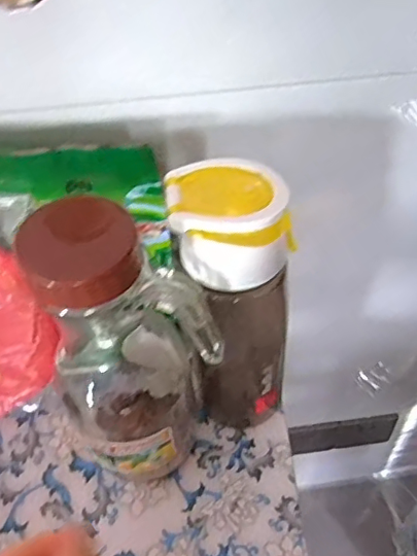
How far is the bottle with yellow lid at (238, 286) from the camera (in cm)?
42.0
